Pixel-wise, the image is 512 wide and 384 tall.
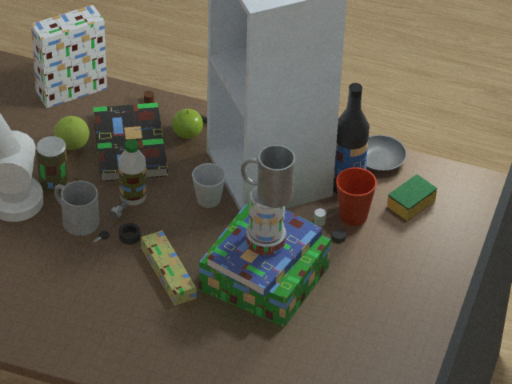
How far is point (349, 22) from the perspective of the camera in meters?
5.802

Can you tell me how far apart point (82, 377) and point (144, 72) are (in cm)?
180.2

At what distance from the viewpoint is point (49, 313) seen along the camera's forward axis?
4093mm

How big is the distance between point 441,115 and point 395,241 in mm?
1305

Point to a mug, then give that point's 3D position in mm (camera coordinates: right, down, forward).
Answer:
(273,175), at (35, -33, 3905)

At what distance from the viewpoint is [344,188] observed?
4.298 meters

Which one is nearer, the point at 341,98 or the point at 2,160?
the point at 2,160

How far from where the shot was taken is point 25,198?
168.50 inches

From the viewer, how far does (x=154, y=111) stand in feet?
14.817

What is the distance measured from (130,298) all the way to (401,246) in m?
0.616

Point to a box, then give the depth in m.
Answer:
(168, 268), 4.143 m

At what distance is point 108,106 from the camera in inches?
178.12

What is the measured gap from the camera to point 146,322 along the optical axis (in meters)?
4.081

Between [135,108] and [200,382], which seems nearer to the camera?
[200,382]

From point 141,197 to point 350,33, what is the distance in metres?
1.618

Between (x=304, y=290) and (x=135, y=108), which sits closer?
(x=304, y=290)

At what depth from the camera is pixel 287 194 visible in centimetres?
395.6

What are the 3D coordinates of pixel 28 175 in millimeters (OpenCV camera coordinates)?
(-498, -36, 4192)

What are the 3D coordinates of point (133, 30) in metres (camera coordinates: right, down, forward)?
(-0.369, -0.484, 5.748)
